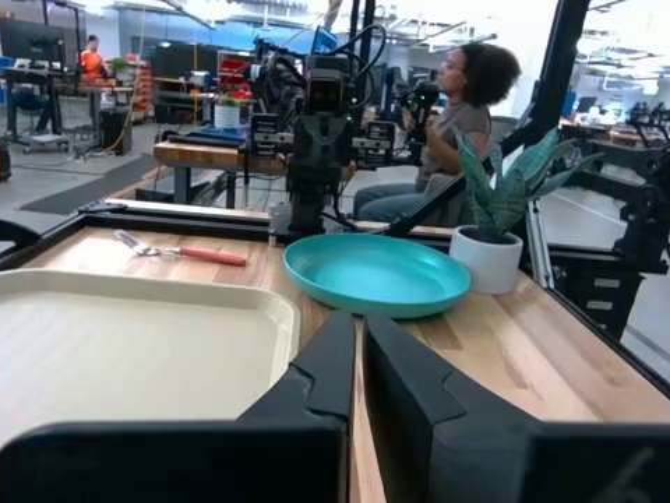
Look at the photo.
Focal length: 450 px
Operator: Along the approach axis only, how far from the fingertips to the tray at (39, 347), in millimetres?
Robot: 259 mm.
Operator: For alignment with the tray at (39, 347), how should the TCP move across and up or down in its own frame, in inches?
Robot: You'd move 10.8 in left and 6.4 in down.
